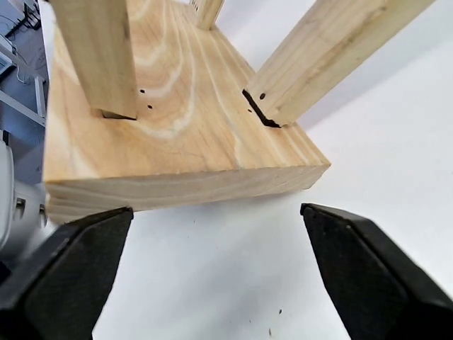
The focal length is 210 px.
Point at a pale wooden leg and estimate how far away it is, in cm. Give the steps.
Location: (93, 25)
Endpoints: (72, 62), (131, 54)
Span in pixels = sqrt((131 - 72)**2 + (62 - 54)**2) = 60 px
True span ~ 2.1 cm
Depth = focal length * true span / span in pixels = 210 * 2.1 / 60 = 7.3 cm
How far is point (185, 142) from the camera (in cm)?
10.5
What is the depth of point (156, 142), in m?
0.098
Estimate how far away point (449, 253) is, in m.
0.120
